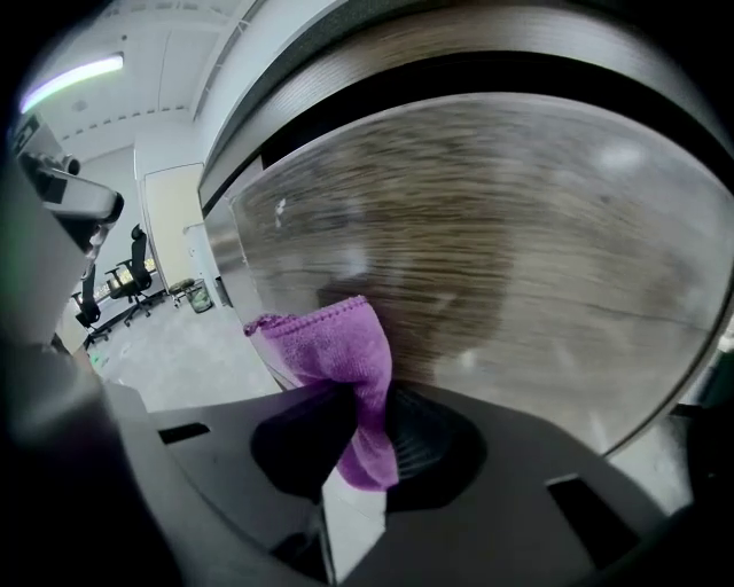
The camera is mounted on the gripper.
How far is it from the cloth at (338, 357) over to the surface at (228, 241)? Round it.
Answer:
Estimated: 12 in.
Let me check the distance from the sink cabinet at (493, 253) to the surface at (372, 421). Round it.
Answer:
Roughly 4 in in a straight line.
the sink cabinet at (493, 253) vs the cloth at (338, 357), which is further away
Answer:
The cloth is deeper.
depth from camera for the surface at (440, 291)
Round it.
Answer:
About 3 in.
